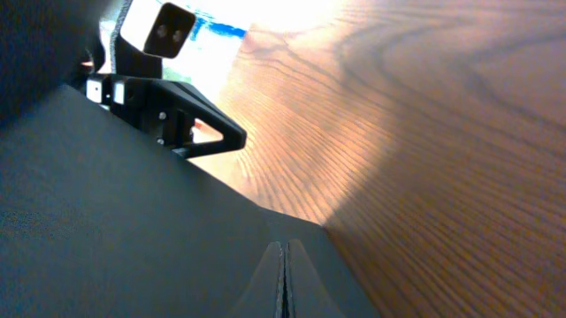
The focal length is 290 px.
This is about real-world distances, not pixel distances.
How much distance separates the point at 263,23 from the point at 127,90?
1.957ft

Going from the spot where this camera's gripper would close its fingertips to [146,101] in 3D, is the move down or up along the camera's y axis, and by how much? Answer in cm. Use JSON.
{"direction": "up", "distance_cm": 7.7}

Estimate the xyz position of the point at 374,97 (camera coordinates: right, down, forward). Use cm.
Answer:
(10.2, -6.5, 31.1)

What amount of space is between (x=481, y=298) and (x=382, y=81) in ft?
0.707

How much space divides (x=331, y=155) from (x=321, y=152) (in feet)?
0.067

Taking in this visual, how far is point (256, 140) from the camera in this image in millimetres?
524

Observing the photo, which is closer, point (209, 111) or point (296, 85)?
point (209, 111)

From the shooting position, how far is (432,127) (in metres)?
0.241

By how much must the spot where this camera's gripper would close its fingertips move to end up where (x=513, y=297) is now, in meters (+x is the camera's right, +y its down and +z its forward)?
(0.135, 0.046, 0.070)

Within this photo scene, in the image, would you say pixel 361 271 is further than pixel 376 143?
No

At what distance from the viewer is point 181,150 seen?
0.225m

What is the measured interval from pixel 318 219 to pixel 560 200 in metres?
0.201

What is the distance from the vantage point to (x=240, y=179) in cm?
52.8

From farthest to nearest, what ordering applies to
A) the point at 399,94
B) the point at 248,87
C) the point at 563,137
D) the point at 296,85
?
the point at 248,87 → the point at 296,85 → the point at 399,94 → the point at 563,137

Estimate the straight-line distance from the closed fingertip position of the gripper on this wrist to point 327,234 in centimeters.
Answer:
21.7

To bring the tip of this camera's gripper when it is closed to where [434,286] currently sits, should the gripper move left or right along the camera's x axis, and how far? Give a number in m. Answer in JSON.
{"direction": "right", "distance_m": 0.109}

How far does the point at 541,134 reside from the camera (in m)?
0.178

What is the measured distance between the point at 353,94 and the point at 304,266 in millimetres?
295

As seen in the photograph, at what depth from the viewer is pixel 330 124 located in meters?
0.359

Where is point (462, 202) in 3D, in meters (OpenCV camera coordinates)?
(0.130, 0.032, 0.203)

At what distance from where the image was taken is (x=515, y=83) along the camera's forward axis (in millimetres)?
200

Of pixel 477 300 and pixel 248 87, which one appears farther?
pixel 248 87

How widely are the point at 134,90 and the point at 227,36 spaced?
721 mm

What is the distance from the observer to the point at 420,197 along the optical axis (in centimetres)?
23.1

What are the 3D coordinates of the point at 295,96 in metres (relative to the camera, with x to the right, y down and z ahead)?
(0.024, -0.097, 0.454)

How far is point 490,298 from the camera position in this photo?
17.3cm

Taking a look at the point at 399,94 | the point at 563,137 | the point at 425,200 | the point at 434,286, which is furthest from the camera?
the point at 399,94
